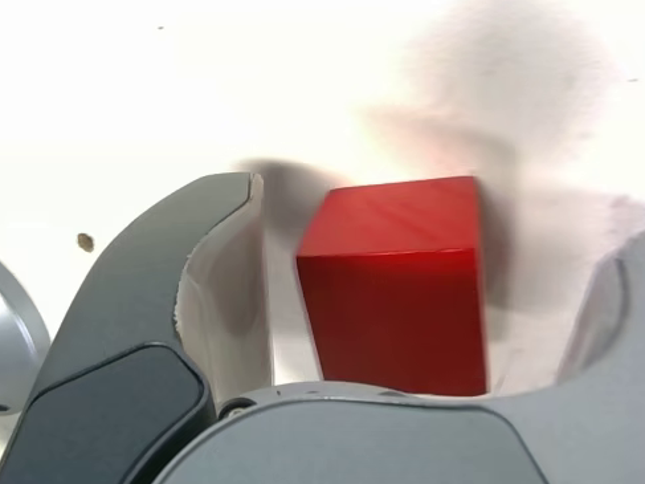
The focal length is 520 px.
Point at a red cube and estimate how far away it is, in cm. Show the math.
Pixel: (401, 288)
Endpoints: (304, 293), (481, 285)
Size in the image = sqrt((481 - 304)**2 + (293 - 285)**2) = 177 px
True size ~ 3.9 cm
Distance from the camera = focal length * true size / size in the image = 520 * 3.9 / 177 = 11.5 cm
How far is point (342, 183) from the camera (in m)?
0.152
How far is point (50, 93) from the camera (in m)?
0.173
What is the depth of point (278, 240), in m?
0.169
